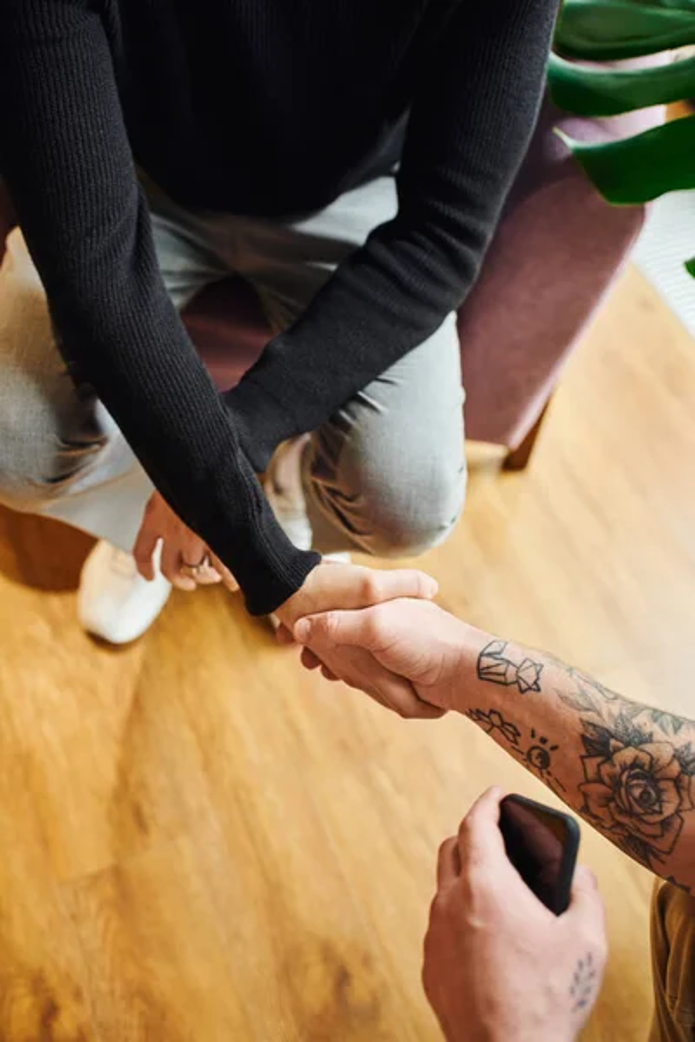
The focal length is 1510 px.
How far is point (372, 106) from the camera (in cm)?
113.7
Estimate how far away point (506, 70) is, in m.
1.085
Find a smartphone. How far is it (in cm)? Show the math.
Position in the image: (541, 848)
Edge pixels: (518, 796), (565, 909)
Apparent span = sqrt((565 - 518)^2 + (909 - 796)^2) = 122 px
Actual span: about 8.5 cm
Depth = focal length * actual span / apparent span = 1510 * 8.5 / 122 = 105.2 cm
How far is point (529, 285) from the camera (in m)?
1.278
